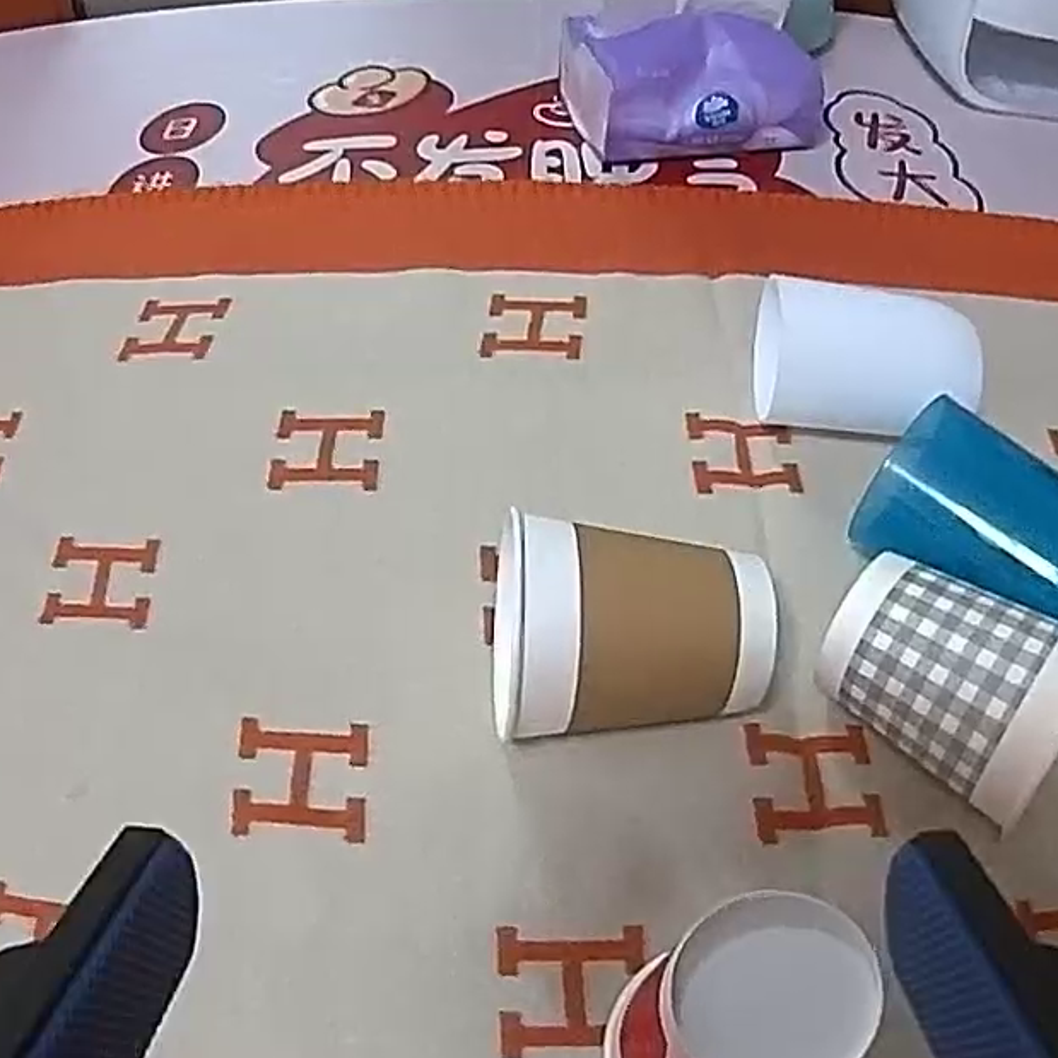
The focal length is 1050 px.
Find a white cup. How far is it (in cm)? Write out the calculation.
Pixel: (864, 352)
Endpoints: (858, 438), (878, 289)
Size in pixels = √((878 - 858)² + (438 - 289)²) = 150 px
True size ≈ 6.5 cm
Distance from the camera = focal length × true size / size in pixels = 1050 × 6.5 / 150 = 45.5 cm
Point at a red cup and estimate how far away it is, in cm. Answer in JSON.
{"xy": [740, 1057], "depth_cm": 22.8}
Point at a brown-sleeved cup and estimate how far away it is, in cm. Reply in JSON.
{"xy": [631, 643], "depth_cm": 32.4}
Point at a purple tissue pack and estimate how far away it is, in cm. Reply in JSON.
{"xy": [689, 96], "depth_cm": 56.1}
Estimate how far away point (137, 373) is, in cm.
47.2
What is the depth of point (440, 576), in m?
0.404
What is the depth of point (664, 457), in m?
0.444
